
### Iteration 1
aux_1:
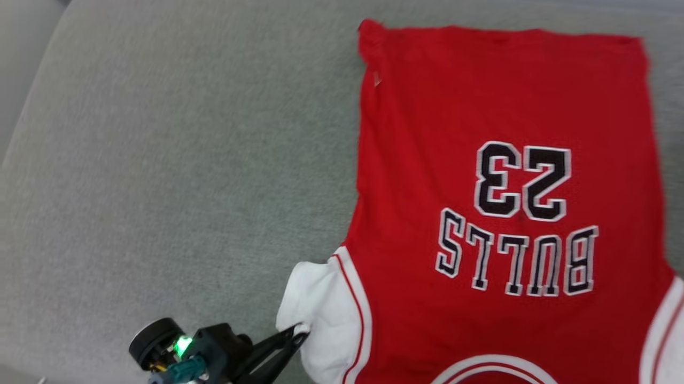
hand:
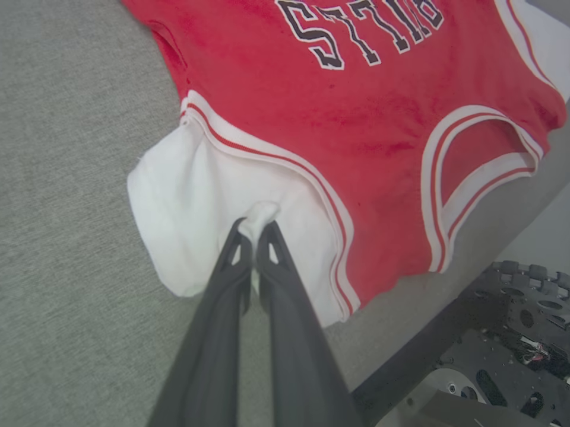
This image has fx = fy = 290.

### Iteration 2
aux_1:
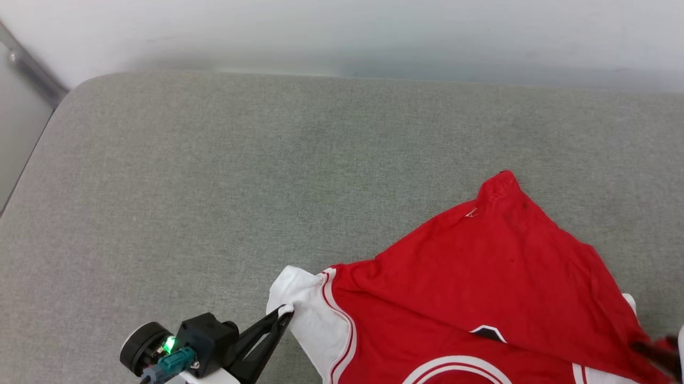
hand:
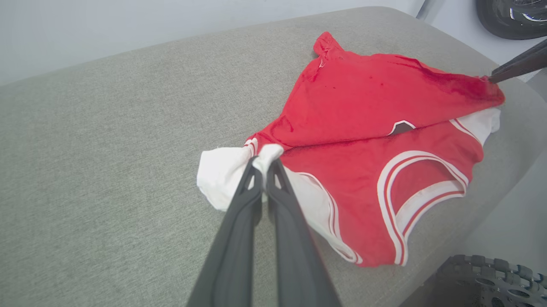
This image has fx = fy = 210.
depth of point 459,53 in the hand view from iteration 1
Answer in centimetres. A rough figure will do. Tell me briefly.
Its depth is about 25 cm.
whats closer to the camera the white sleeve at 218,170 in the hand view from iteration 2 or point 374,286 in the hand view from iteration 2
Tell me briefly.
Looks like the white sleeve at 218,170 in the hand view from iteration 2.
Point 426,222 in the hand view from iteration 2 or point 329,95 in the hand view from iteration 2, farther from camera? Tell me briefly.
Point 329,95 in the hand view from iteration 2.
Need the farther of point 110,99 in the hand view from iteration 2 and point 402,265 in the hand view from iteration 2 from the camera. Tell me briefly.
Point 110,99 in the hand view from iteration 2 is the farther one.
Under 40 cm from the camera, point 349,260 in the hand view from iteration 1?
yes
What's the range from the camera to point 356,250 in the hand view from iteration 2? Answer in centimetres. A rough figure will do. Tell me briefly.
Depth: 19 cm.
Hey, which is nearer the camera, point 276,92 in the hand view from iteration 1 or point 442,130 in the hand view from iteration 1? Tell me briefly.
Point 276,92 in the hand view from iteration 1 is in front.
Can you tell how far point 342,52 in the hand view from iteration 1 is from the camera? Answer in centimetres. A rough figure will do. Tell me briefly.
I'd say 21 cm.
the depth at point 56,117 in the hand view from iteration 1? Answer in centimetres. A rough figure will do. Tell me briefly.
Depth: 15 cm.
